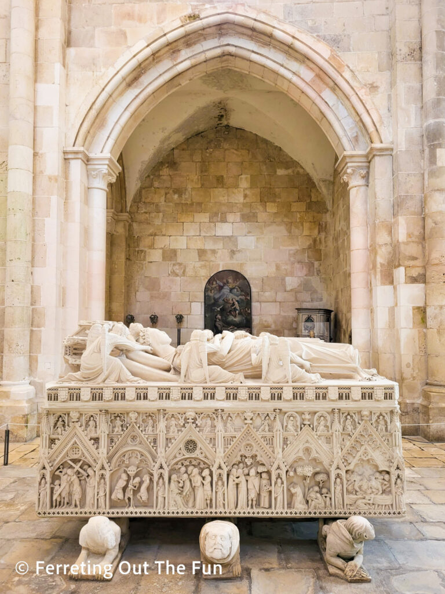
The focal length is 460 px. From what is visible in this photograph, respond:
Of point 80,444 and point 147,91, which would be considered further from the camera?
point 147,91

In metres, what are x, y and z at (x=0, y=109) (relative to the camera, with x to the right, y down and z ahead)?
(-3.03, -2.56, 6.27)

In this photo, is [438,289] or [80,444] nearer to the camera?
[80,444]

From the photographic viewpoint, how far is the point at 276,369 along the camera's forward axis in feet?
10.3

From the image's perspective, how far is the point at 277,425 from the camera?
3020 millimetres

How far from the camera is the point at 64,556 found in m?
2.88

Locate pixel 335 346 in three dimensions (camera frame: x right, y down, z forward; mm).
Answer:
(872, 383, 3555)

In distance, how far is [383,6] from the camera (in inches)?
261

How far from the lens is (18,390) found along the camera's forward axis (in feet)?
19.2

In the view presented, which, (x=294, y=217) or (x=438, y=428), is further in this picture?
(x=294, y=217)

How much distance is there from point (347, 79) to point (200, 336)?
5.03m

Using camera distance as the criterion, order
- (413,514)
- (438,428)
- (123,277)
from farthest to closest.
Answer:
(123,277) > (438,428) > (413,514)

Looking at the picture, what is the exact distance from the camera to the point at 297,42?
650 cm

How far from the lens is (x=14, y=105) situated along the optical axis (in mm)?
6137

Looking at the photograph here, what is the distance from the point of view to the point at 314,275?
10.3m

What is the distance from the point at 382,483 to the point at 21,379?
15.4 feet

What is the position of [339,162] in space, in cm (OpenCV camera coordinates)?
(177, -202, 693)

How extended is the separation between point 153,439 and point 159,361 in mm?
587

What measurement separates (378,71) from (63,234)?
5.02 metres

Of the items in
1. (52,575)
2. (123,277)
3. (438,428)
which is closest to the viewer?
(52,575)

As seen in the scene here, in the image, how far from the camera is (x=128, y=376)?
3158mm

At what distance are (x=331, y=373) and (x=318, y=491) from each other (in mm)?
833

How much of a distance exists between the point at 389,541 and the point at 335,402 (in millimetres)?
1012
